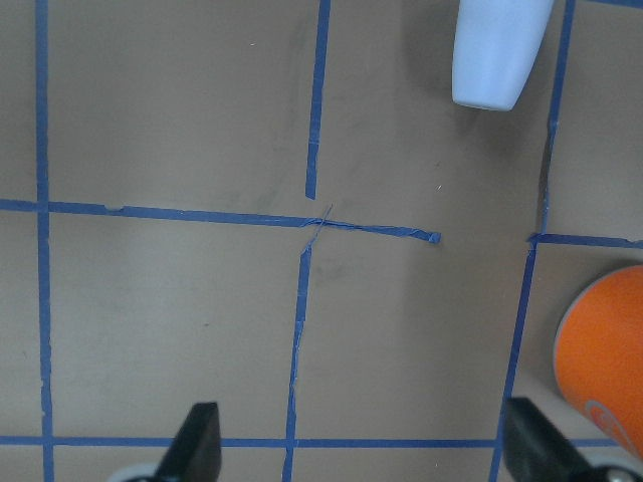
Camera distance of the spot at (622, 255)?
about 49.8 centimeters
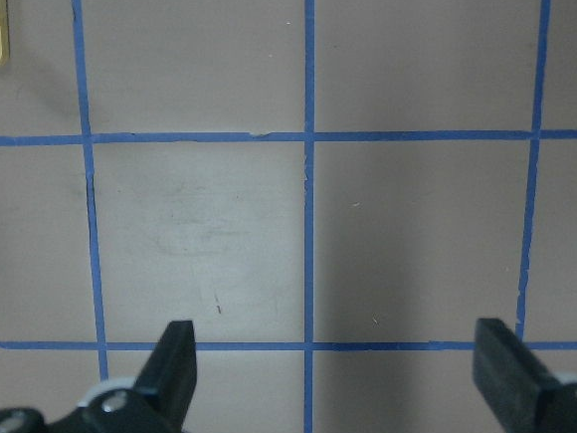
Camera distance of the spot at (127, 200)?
about 51.2 centimeters
